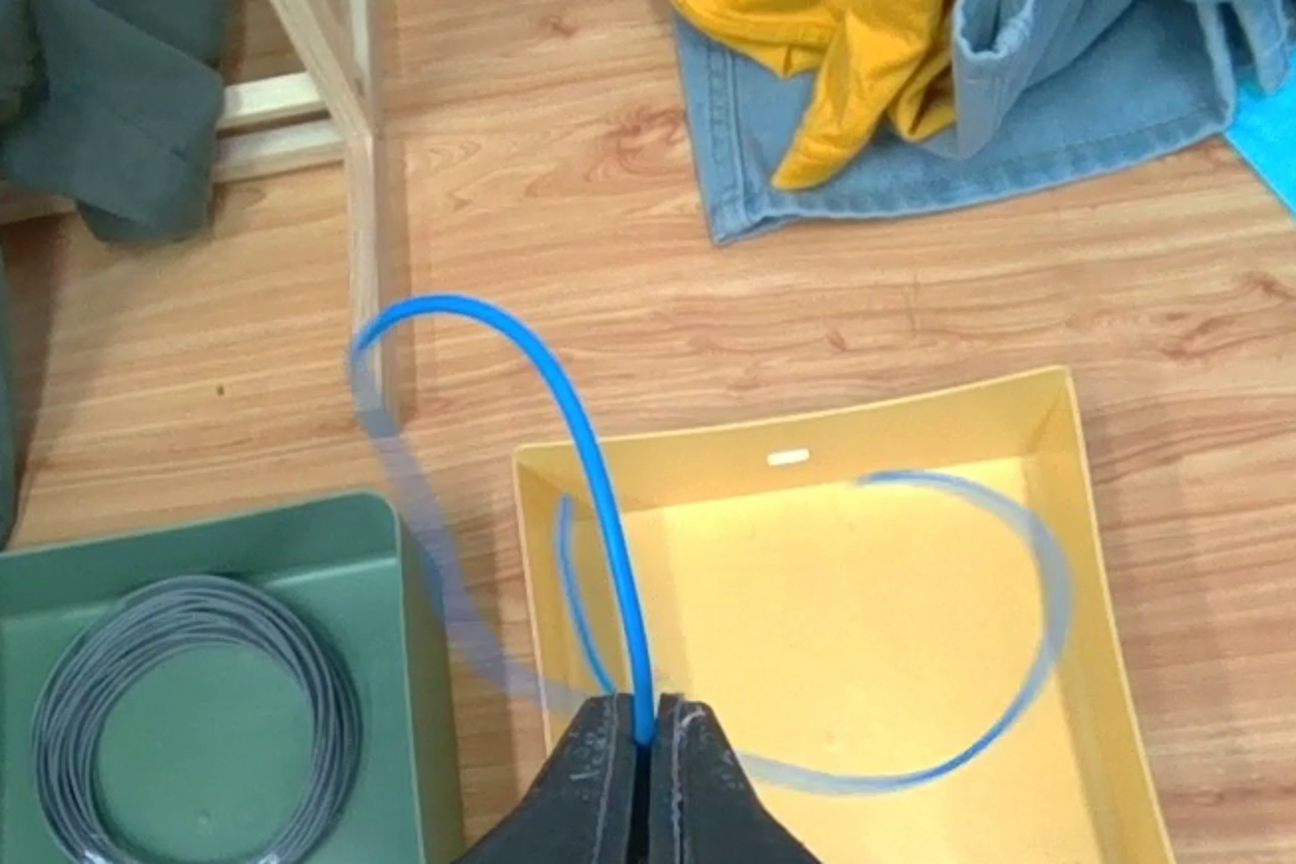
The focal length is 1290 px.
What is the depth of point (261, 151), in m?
0.528
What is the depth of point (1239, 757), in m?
0.428
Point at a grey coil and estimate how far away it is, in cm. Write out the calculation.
Position in the image: (181, 614)
Edges: (68, 854), (317, 638)
Apparent size = sqrt((317 - 68)^2 + (854 - 638)^2) = 330 px
Actual size ≈ 11.6 cm
Distance = focal length * actual size / apparent size = 1290 * 11.6 / 330 = 45.3 cm
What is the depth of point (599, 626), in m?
0.465
